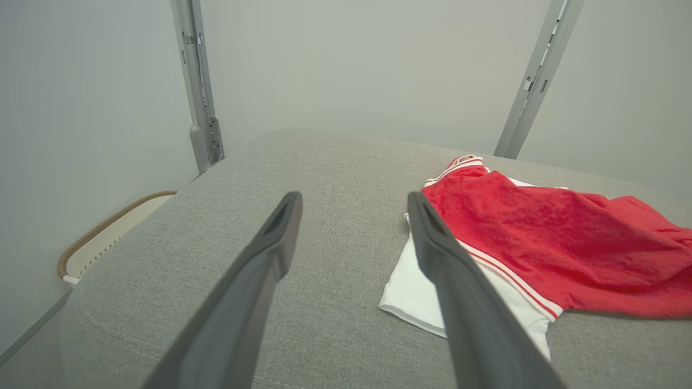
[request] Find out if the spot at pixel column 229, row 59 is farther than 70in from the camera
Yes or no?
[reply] No
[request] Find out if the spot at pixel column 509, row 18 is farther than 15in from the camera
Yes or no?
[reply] Yes
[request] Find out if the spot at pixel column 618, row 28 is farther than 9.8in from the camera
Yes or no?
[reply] Yes
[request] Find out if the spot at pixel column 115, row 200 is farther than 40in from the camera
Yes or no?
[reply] No
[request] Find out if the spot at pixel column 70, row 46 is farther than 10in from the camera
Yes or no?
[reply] Yes
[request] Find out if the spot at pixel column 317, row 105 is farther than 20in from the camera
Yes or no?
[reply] Yes
